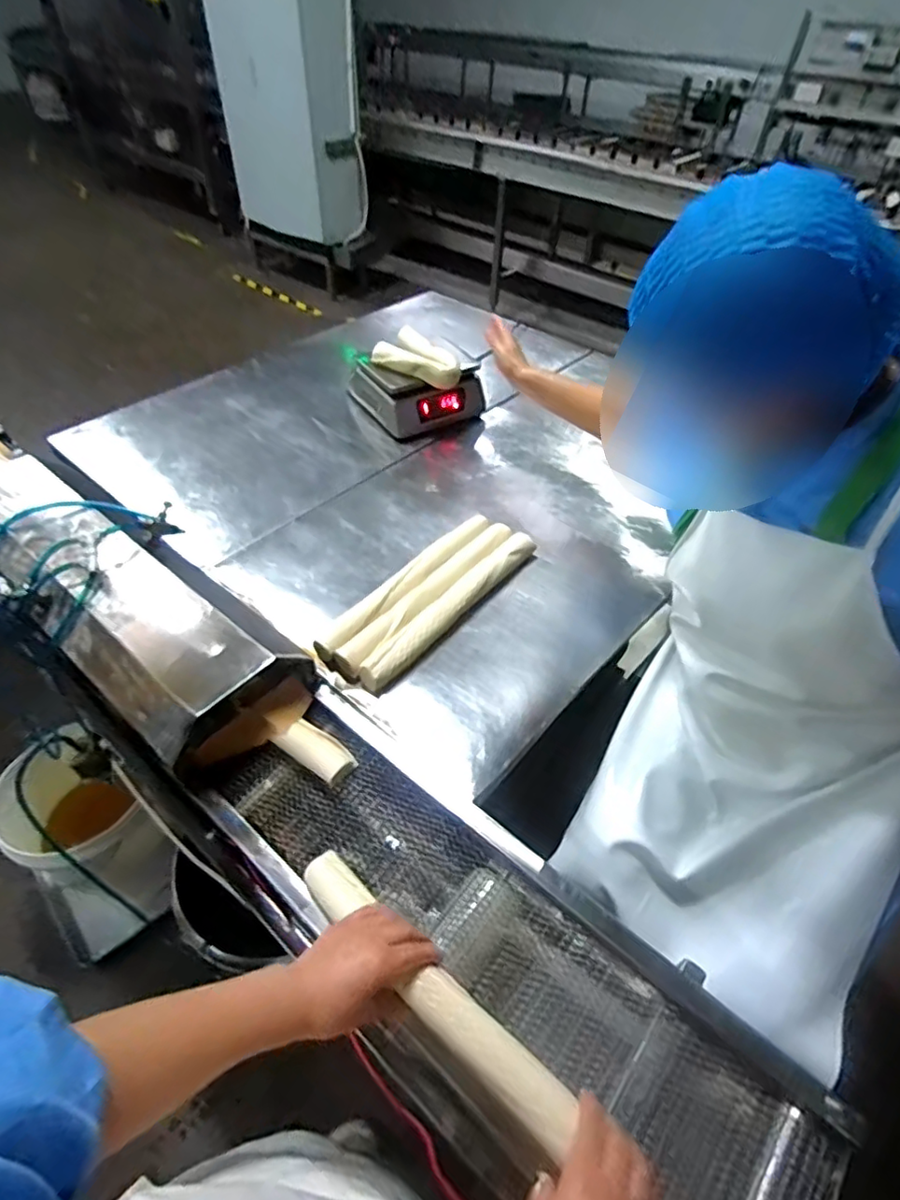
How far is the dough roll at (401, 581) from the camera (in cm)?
96.8
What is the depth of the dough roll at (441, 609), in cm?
92.8
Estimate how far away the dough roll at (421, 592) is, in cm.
95.2
